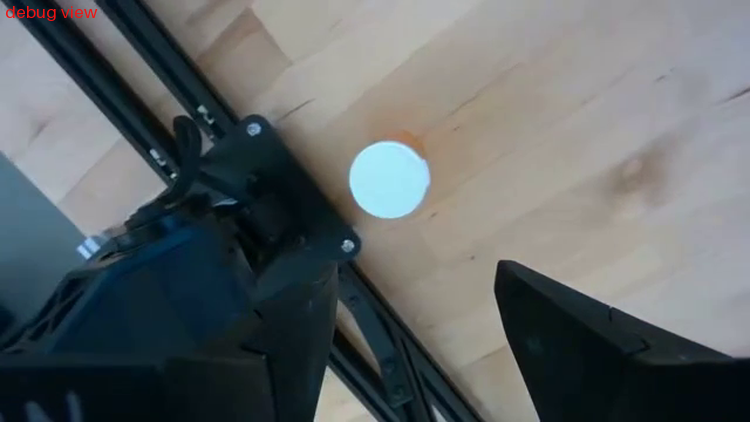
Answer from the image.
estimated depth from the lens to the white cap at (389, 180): 223 mm.
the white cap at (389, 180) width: 48 mm.
